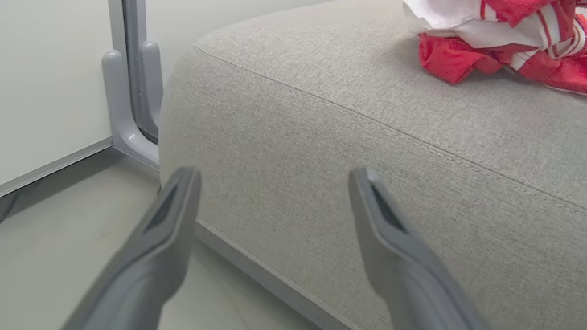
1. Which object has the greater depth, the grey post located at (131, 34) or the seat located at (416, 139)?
grey post
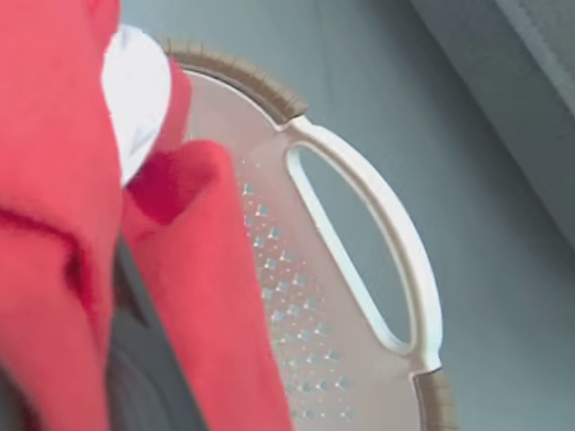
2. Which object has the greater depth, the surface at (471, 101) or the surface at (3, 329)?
surface at (471, 101)
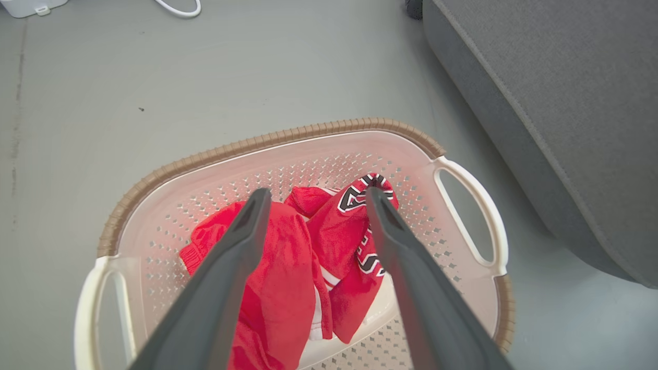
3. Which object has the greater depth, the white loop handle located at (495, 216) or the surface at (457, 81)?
surface at (457, 81)
